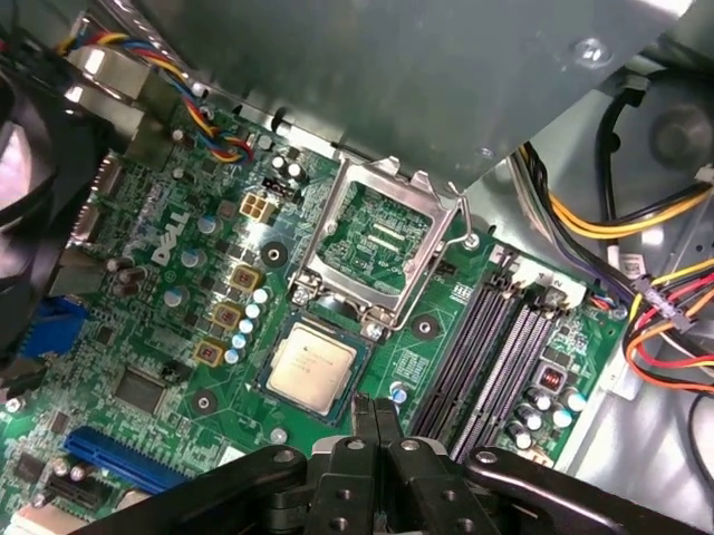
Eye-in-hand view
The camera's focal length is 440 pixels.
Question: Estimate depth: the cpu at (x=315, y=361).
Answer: It's roughly 195 mm from the lens.

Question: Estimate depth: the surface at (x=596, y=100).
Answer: It's roughly 207 mm from the lens.

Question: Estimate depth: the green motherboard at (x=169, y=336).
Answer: It's roughly 204 mm from the lens.

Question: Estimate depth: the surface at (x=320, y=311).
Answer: It's roughly 201 mm from the lens.

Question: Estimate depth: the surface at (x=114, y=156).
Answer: It's roughly 197 mm from the lens.

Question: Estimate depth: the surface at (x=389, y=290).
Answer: It's roughly 201 mm from the lens.

